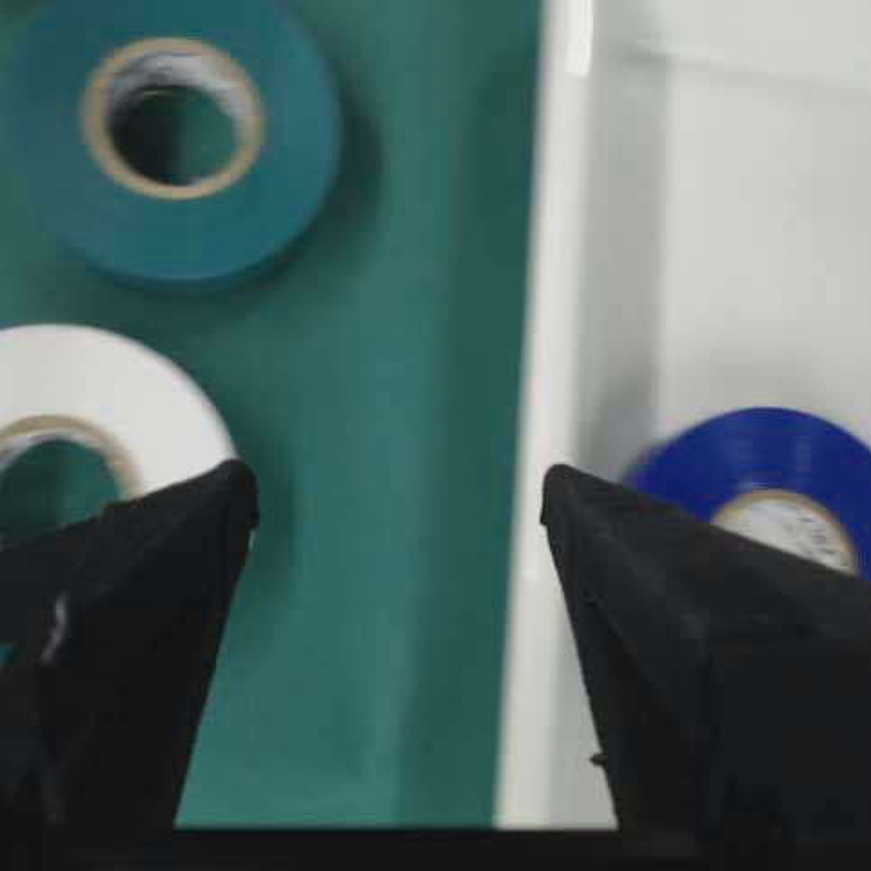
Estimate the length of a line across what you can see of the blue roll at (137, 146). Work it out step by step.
Physical size ≈ 6.9 cm
Edge pixels: (17, 146), (340, 146)
Size in pixels = 340 − 17 = 323 px
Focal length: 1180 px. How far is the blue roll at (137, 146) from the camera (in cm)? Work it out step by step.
Distance = focal length × physical size ÷ size in pixels = 1180 × 6.9 ÷ 323 = 25.2 cm
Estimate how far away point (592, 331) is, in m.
0.286
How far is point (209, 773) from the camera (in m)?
0.260
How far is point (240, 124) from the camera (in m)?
0.271
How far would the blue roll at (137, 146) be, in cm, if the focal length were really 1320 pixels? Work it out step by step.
Distance = focal length × physical size ÷ size in pixels = 1320 × 6.9 ÷ 323 = 28.2 cm
